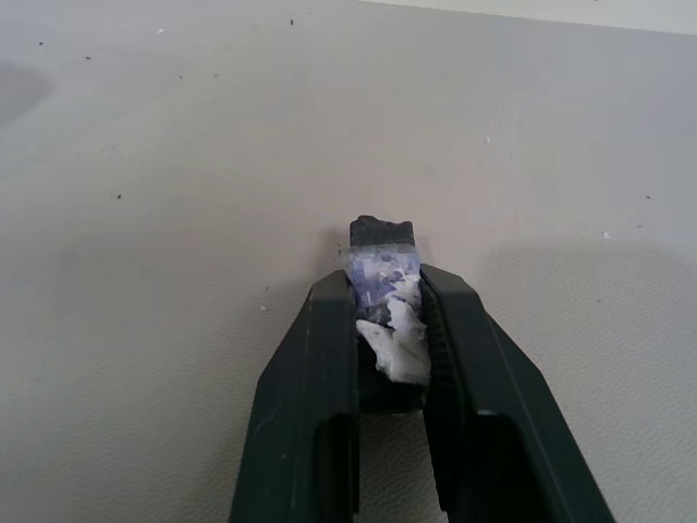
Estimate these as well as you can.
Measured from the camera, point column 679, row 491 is 8.1 cm away.
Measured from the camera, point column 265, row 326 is 10.3 cm away.
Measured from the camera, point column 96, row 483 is 8.1 cm away.
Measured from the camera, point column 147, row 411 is 8.9 cm away.
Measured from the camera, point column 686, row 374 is 9.7 cm away.
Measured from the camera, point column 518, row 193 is 13.5 cm away.
